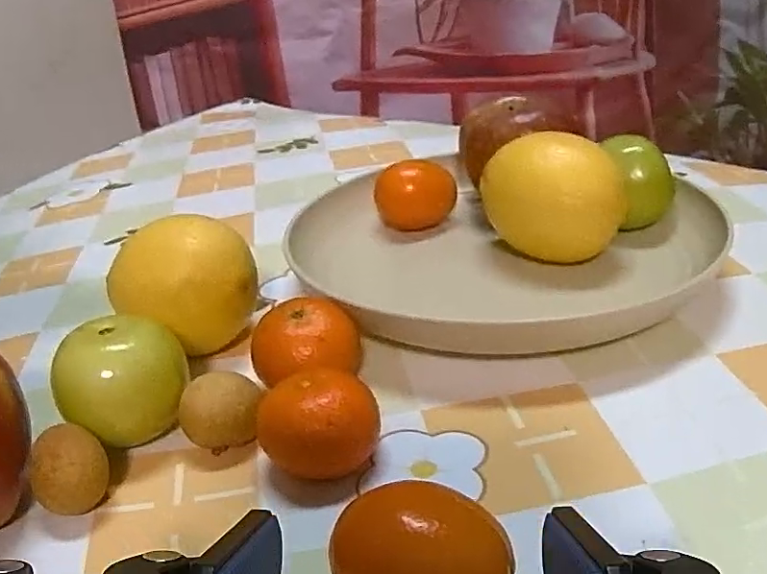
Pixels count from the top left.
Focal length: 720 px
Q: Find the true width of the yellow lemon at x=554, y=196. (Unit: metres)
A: about 0.063 m
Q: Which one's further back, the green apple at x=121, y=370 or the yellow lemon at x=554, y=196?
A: the yellow lemon
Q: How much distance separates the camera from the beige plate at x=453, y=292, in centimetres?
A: about 30.4 cm
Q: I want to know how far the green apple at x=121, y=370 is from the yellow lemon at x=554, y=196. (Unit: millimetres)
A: about 177 mm
